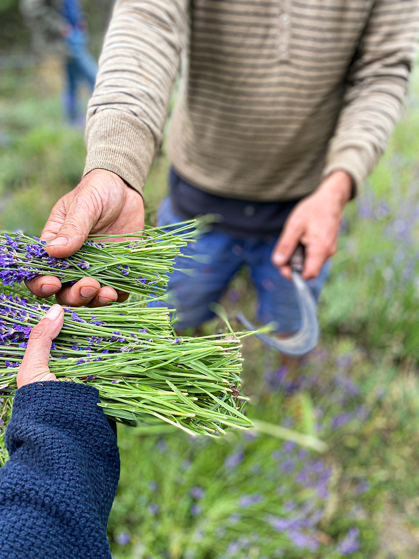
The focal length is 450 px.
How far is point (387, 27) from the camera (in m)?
1.003
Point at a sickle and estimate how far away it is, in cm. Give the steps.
Position in the image: (306, 315)
Edges: (288, 354), (302, 245)
Span in the image = sqrt((302 - 288)^2 + (354 - 245)^2) = 110 px
Real span ≈ 23.0 cm
Depth = focal length * real span / span in the image = 450 * 23.0 / 110 = 94.1 cm
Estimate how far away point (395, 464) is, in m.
1.343
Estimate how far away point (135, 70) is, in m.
0.741
